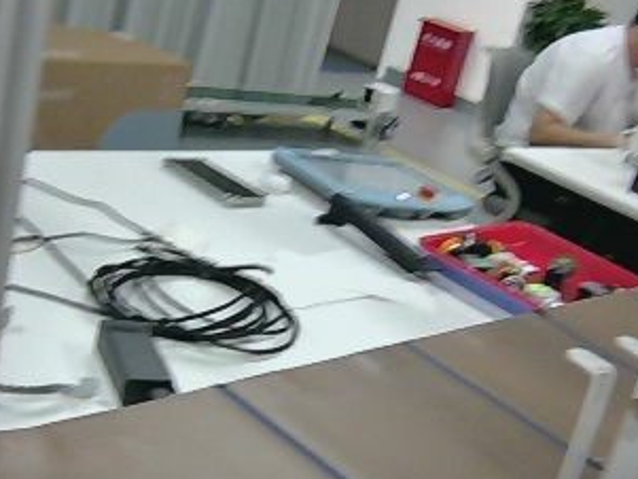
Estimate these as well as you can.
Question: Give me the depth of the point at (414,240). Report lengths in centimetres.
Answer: 140 cm

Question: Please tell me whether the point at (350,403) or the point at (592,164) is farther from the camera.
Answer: the point at (592,164)

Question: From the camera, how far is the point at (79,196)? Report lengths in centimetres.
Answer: 128 cm

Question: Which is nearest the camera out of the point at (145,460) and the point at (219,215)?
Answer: the point at (145,460)

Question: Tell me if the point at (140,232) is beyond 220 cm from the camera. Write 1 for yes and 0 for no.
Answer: 0

